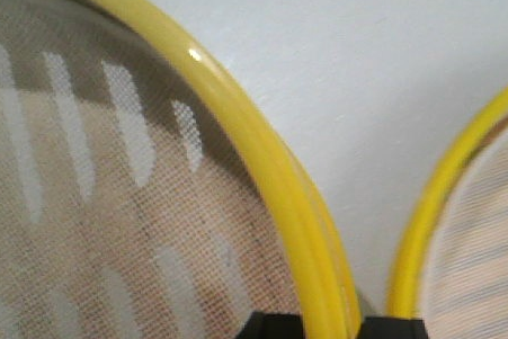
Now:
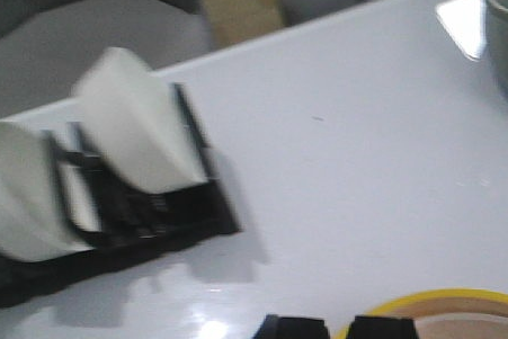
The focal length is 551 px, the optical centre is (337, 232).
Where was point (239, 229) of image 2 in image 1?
out of view
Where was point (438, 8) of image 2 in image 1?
out of view
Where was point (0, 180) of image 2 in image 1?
out of view
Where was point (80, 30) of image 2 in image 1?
out of view
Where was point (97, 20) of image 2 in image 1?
out of view
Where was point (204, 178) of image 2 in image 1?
out of view
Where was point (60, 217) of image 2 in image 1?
out of view
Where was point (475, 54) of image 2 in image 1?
out of view
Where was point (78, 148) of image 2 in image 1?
out of view
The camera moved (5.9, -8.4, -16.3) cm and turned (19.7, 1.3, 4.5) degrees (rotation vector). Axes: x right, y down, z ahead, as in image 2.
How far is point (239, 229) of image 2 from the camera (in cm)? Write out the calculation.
Match in image 1: out of view, so can't triangulate
Estimated depth ~ 50.4 cm
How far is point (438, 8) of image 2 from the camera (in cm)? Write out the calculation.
Match in image 1: out of view, so can't triangulate
Estimated depth ~ 65.2 cm
